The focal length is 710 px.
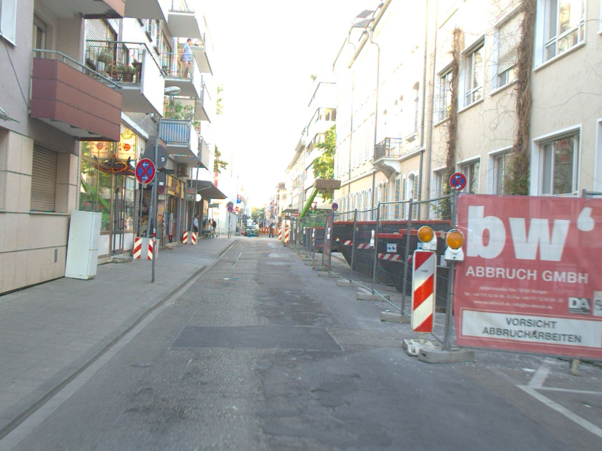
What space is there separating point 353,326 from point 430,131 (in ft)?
66.0

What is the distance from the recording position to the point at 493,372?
854cm

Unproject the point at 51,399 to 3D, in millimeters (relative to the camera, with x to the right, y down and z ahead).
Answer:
(-2276, 1510, 6410)

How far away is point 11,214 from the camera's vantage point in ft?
40.3

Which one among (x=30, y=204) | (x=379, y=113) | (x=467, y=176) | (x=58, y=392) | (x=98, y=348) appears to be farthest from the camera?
(x=379, y=113)

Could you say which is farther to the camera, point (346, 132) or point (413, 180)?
point (346, 132)

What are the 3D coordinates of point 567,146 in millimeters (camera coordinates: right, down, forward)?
(7368, -2075, 20054)

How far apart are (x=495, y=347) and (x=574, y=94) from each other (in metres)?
10.2

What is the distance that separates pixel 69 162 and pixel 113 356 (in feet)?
27.5

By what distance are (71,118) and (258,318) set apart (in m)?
5.23

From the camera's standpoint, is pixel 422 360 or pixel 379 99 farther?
pixel 379 99

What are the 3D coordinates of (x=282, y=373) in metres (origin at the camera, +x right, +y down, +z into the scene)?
(-0.21, 1.57, 7.89)

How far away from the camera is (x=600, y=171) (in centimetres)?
1570

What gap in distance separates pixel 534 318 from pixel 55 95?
30.2 feet

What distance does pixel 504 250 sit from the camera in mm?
8600

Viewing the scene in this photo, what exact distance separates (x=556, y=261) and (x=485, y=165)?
50.6 feet

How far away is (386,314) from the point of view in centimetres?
1395

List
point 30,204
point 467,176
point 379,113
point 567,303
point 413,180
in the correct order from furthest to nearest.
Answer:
point 379,113, point 413,180, point 467,176, point 30,204, point 567,303

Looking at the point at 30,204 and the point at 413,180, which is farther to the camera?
the point at 413,180

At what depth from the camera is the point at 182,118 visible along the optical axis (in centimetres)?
3119

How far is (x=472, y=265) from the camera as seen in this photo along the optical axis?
870cm

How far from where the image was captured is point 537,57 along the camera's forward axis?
761 inches

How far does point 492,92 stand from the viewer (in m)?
22.9
